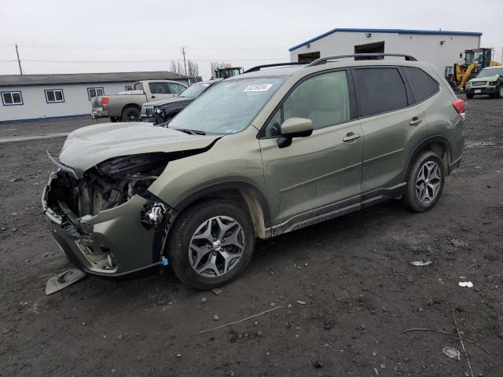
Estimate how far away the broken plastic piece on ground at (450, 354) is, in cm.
241.8
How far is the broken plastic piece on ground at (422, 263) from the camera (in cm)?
359.0
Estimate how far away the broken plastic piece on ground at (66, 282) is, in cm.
358.8
